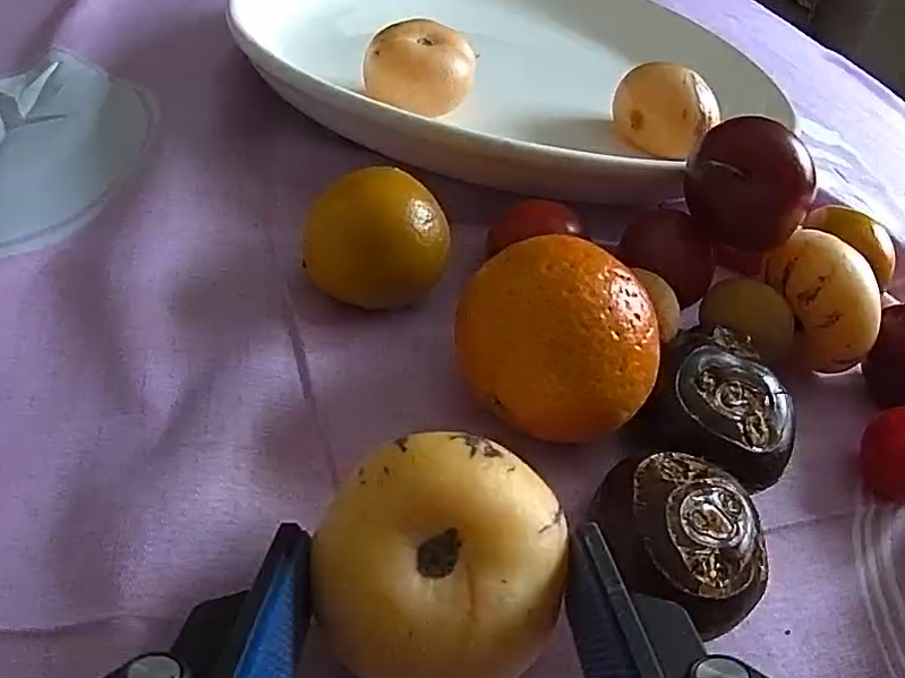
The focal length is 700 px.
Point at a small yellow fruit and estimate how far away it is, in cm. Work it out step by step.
Pixel: (377, 230)
Edges: (301, 237), (450, 237)
Apparent size = 450 - 301 = 149 px
Real size ~ 3.8 cm
Depth = focal length * real size / apparent size = 700 * 3.8 / 149 = 17.9 cm
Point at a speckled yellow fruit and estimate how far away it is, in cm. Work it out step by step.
Pixel: (440, 547)
Edges: (310, 565), (566, 565)
Apparent size = 566 - 310 = 256 px
Real size ~ 4.1 cm
Depth = focal length * real size / apparent size = 700 * 4.1 / 256 = 11.2 cm
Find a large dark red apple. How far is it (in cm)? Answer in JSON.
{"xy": [749, 179], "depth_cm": 17.3}
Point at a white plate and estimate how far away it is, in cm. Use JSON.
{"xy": [553, 36], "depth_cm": 35.2}
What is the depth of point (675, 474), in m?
0.140
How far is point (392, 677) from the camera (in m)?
0.103
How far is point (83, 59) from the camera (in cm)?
26.6
